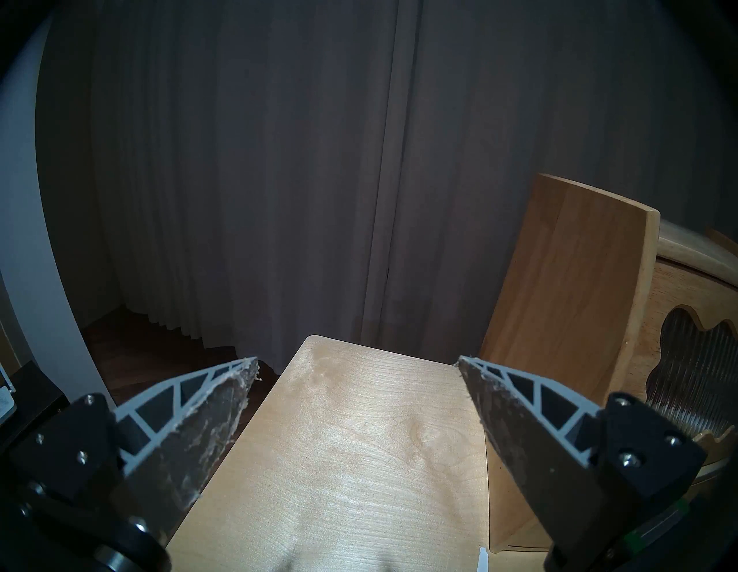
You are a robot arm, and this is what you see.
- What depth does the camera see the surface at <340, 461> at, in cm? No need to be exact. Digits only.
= 37
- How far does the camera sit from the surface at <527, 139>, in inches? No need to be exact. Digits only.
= 33
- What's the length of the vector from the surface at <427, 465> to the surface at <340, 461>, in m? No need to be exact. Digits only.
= 0.12
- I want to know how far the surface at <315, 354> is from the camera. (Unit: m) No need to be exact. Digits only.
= 0.56
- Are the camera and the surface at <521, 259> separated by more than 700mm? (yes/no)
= No.
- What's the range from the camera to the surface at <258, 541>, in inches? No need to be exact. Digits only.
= 11
